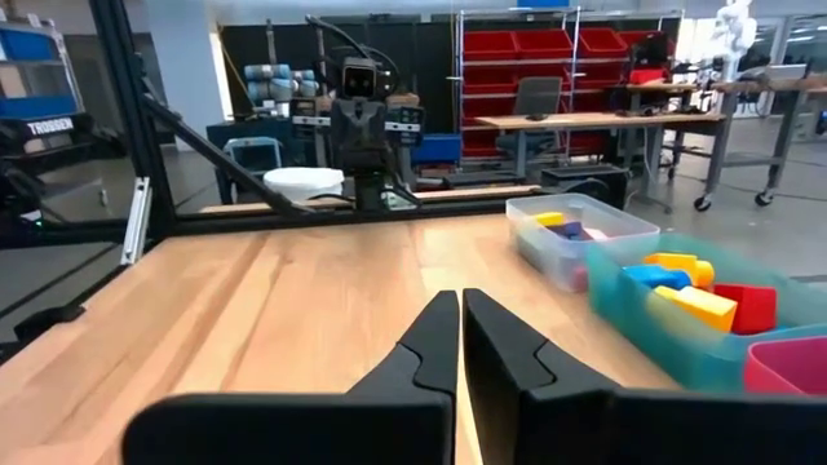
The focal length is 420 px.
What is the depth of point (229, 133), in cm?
262.3
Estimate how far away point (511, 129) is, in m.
3.35
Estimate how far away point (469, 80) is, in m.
4.28
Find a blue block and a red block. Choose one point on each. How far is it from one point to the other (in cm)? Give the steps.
Blue block: at (653, 275), depth ≈ 37.6 cm
Red block: at (756, 297), depth ≈ 34.6 cm
Gap in the image plane ≈ 7.1 cm
Depth gap = 37.6 - 34.6 = 3.0 cm
Distance = √(gap in the image plane² + depth gap²) = √(7.1² + 3.0²) = 7.7 cm
